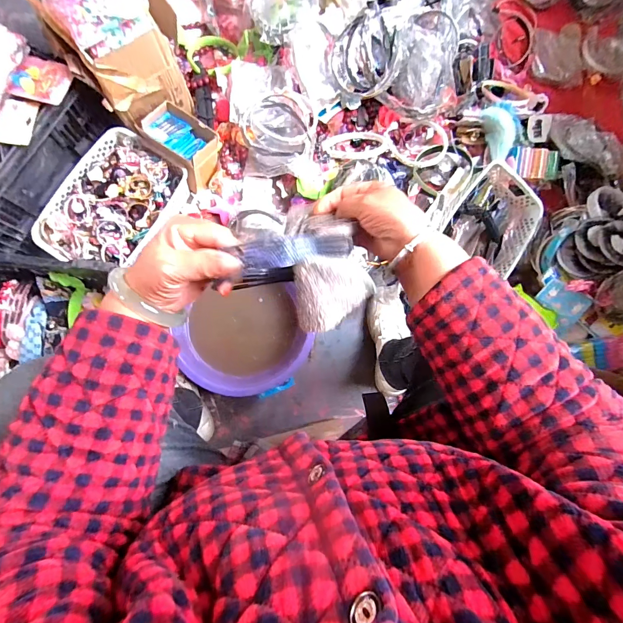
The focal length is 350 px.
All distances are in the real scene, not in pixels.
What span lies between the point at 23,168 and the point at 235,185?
15.50 inches

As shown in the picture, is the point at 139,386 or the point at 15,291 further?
the point at 15,291

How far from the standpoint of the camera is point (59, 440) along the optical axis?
261 mm

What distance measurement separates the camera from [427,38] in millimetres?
737

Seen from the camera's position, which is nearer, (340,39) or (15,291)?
(15,291)

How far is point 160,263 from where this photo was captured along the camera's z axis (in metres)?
0.269

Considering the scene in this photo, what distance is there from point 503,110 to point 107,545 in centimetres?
103.3

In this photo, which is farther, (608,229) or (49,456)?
(608,229)

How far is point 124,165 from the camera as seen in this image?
0.721m

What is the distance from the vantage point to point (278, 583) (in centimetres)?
17.3

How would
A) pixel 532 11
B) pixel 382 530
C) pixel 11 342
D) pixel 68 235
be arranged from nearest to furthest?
pixel 382 530 → pixel 11 342 → pixel 68 235 → pixel 532 11

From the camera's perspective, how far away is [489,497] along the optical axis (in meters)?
0.222

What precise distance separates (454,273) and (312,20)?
0.779 meters

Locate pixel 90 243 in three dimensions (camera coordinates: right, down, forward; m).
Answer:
(-0.433, -0.134, 0.684)

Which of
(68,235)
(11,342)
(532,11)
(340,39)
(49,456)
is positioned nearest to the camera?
(49,456)

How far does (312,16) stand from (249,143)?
0.312 metres

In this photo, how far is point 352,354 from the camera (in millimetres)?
814

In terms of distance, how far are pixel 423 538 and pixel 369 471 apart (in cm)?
6.7

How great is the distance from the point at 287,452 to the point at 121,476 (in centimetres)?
13.2

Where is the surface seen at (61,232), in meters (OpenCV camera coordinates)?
(-0.498, -0.158, 0.695)

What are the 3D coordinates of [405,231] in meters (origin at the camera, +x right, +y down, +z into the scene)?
(0.088, -0.075, 0.326)

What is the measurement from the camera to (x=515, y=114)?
32.58 inches

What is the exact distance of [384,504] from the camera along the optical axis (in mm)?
229
